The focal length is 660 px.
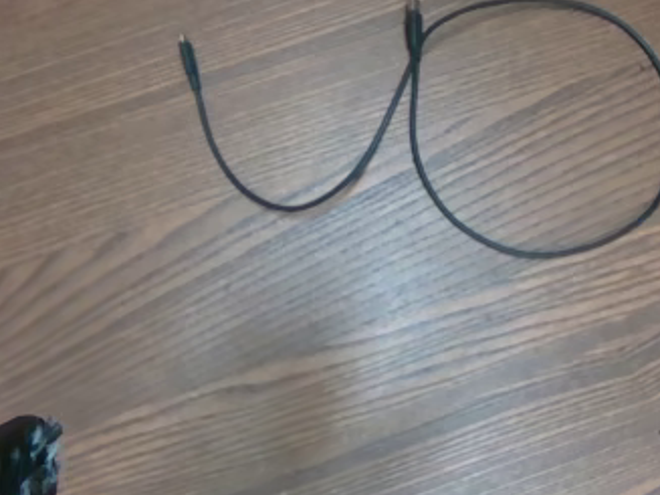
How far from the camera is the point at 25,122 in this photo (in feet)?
1.59

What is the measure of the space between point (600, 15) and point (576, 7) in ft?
0.07

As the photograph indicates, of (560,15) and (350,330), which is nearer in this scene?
(350,330)

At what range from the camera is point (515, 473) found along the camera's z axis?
0.44 m

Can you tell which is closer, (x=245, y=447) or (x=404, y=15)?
(x=245, y=447)

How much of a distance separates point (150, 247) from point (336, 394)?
0.541 feet

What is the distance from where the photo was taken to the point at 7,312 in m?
0.47

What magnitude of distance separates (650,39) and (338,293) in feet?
1.02

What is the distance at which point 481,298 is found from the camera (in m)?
0.46

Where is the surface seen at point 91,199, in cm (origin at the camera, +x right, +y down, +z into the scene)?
(-16.7, -3.5, 47.6)

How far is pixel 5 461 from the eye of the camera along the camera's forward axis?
85mm

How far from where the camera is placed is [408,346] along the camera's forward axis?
455 mm

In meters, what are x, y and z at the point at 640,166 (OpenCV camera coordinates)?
(0.232, -0.060, 0.469)

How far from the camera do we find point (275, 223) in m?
0.47

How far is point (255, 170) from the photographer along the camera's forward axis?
0.48 meters

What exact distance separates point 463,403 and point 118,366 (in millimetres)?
236

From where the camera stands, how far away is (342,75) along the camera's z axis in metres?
0.48

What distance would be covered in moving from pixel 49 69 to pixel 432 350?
343 millimetres

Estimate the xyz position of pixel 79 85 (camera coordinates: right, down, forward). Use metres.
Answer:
(-0.181, -0.118, 0.488)

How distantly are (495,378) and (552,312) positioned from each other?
0.06m
